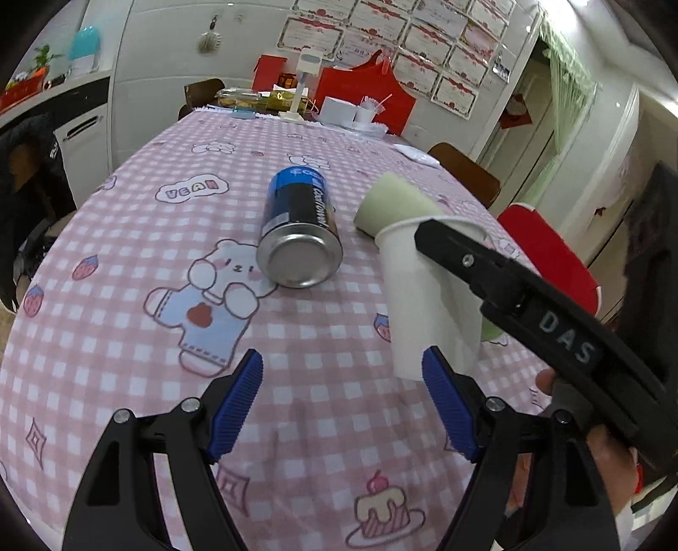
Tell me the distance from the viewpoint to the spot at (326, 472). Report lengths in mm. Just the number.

126

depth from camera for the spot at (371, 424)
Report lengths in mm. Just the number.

159

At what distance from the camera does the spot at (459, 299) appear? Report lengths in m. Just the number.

0.125

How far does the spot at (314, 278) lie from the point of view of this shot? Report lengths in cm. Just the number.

20.6

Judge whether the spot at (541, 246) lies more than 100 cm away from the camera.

no

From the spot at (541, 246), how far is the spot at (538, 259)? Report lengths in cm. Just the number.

4.1

